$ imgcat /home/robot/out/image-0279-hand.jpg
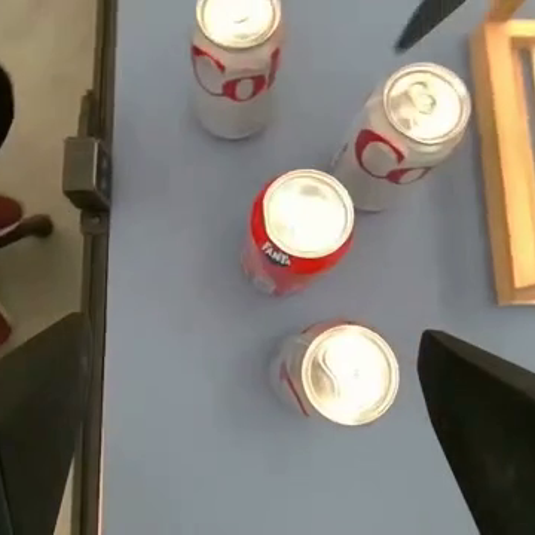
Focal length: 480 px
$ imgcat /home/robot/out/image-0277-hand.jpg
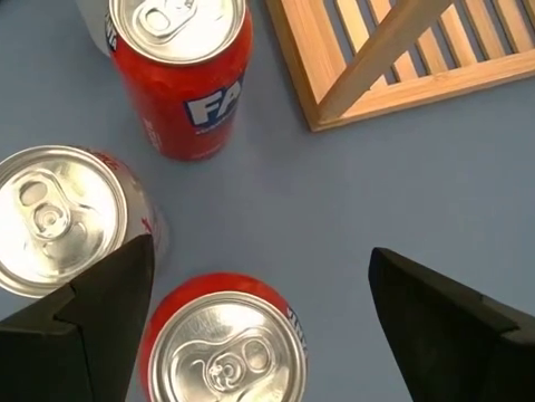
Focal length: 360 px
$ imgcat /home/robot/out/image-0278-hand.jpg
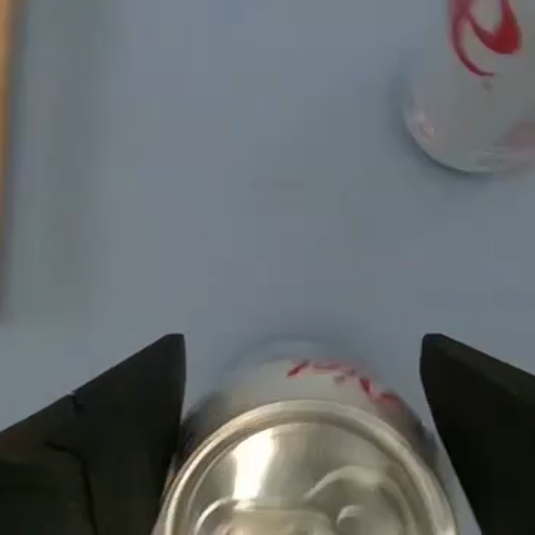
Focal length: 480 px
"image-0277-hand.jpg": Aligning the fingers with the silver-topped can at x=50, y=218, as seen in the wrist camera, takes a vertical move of 0.6 cm up.
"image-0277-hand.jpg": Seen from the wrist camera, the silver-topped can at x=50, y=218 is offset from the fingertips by 7.5 cm to the left.
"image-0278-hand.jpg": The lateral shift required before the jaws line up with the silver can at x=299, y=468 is 0.3 cm to the left.
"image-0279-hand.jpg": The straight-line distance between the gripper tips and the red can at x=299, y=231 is 17.0 cm.
